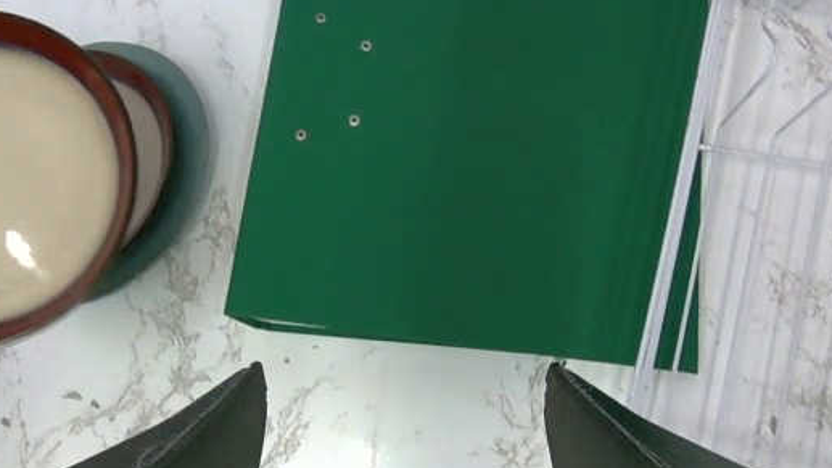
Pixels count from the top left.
Query: is the gripper right of the grey plate seen at 198,153
(Y/N)
Result: Y
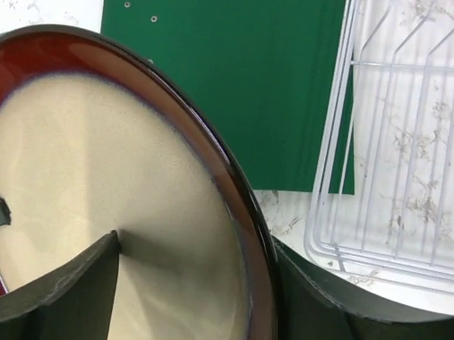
Query: is the gripper right of the dish rack seen at 410,184
(Y/N)
Result: N
